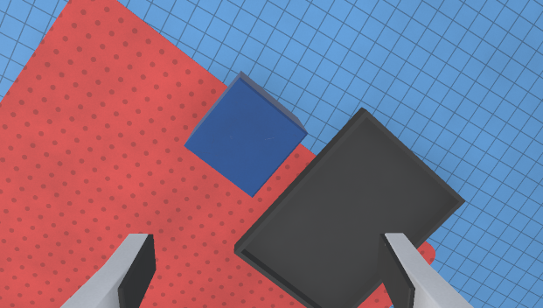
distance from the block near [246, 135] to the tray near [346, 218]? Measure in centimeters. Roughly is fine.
12 centimeters

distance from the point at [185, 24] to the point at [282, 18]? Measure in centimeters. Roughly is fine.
7 centimeters

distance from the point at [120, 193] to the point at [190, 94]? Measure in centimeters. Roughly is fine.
9 centimeters

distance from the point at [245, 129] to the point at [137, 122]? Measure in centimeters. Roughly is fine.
9 centimeters

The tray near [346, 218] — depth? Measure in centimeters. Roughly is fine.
31 centimeters

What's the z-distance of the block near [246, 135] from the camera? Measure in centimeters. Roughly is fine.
23 centimeters

